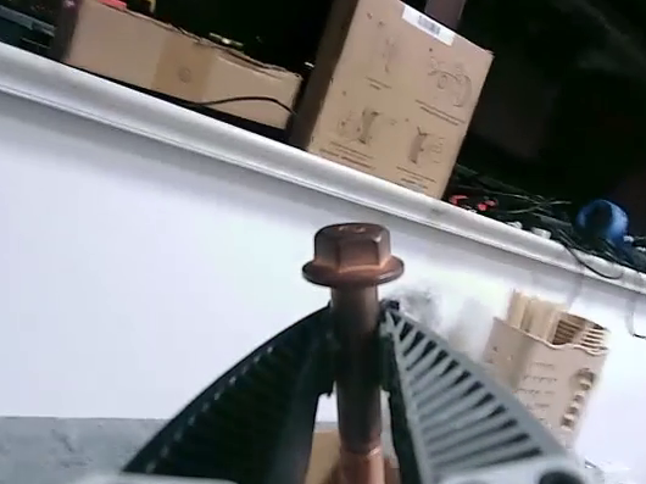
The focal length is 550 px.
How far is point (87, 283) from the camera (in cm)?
54.5
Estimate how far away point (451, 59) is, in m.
0.735
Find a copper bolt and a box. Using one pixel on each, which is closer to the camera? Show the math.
Copper bolt: at (352, 261), depth ≈ 12.1 cm
Box: at (393, 88), depth ≈ 69.4 cm
Depths: 12.1 < 69.4
Closer: copper bolt
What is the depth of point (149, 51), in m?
0.600
